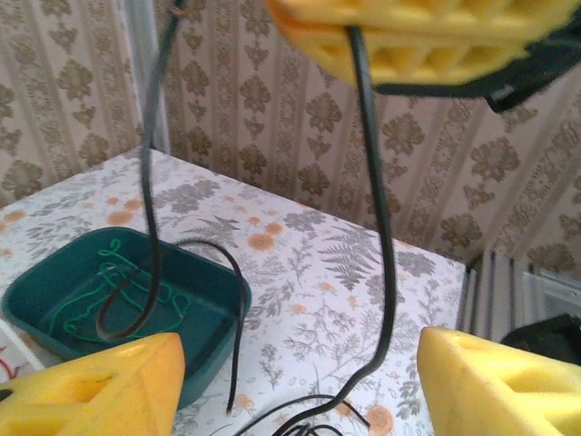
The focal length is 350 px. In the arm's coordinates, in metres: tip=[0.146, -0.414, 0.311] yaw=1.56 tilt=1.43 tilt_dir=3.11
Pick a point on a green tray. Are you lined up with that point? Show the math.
Green tray: at (204, 282)
Spot straight below the gripper: below the image
Gap right in the image ≈ -0.091 m
Gap up in the image ≈ 0.264 m
Image right, in the arm's axes = (cos(yaw), sin(yaw)) = (cos(1.56), sin(1.56)) = (0.011, 1.000)
Image up, in the arm's axes = (-sin(yaw), cos(yaw)) = (-1.000, 0.011)
Move = gap right * image right + gap up * image up = -0.091 * (0.011, 1.000) + 0.264 * (-1.000, 0.011) = (-0.265, -0.088) m
Goal = tip + move = (0.146, -0.414) + (-0.265, -0.088) = (-0.119, -0.502) m
Distance to move = sqrt((-0.265)^2 + (-0.088)^2) = 0.279 m
Lined up (within 0.02 m)? 0.279 >= 0.02, so no
